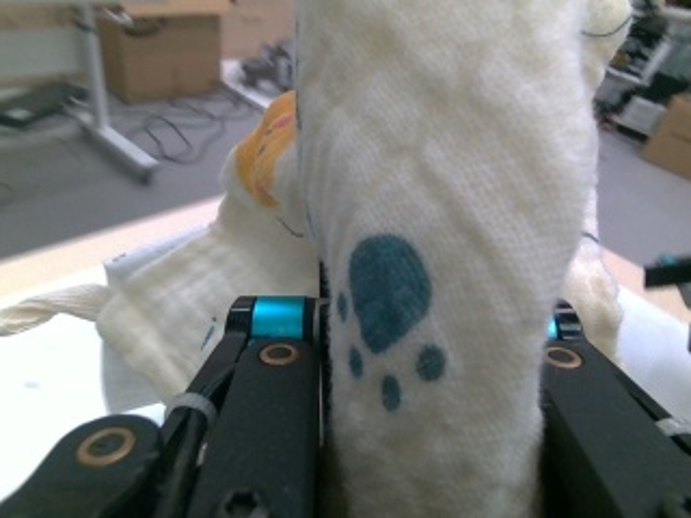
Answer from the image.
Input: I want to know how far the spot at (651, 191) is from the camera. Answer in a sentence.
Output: The camera depth at the spot at (651, 191) is 2414 millimeters.
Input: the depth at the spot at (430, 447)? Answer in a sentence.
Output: The camera sees the spot at (430, 447) at a depth of 61 millimeters.
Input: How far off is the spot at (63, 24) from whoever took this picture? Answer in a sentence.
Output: The spot at (63, 24) has a depth from the camera of 1603 millimeters.
